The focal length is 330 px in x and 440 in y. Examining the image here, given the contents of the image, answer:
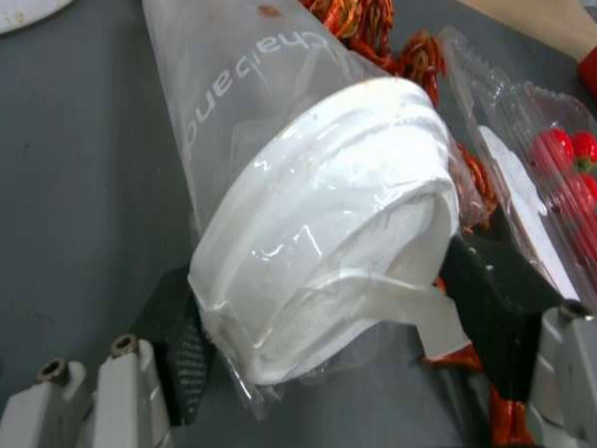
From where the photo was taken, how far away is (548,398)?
83 millimetres

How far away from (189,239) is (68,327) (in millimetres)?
51

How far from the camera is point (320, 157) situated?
0.272ft

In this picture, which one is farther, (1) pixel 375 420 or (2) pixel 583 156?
(2) pixel 583 156

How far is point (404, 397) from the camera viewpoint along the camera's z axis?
0.15m

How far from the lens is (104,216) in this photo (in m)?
0.14

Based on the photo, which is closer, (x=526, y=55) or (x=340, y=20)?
(x=340, y=20)

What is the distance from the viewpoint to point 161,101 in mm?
174

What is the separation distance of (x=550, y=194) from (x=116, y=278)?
0.28 metres

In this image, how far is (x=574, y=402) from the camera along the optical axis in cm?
7.2

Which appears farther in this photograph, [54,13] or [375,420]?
[54,13]

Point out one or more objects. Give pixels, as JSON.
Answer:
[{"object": "clear white-lidded plastic cup", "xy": [304, 199]}]

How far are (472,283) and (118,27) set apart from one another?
207 mm

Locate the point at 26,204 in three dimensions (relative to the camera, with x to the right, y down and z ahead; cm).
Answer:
(-10.9, -0.6, 13.0)

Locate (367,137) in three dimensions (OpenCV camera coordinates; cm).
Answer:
(1.9, -1.7, 8.6)

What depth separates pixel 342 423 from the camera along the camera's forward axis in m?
0.14

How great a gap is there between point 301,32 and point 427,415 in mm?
137

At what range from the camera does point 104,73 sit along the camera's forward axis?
170mm
